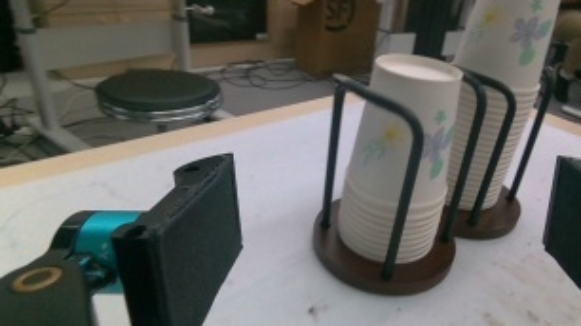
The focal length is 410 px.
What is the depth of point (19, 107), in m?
1.632
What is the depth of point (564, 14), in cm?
271.7
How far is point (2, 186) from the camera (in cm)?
31.7
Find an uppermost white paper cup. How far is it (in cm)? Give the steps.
Position in the image: (502, 52)
Edges: (472, 11), (552, 35)
Apparent size = √((552 − 472)² + (35 − 11)²) = 84 px
Actual size ≈ 5.8 cm
Distance = focal length × actual size ÷ apparent size = 410 × 5.8 ÷ 84 = 28.3 cm
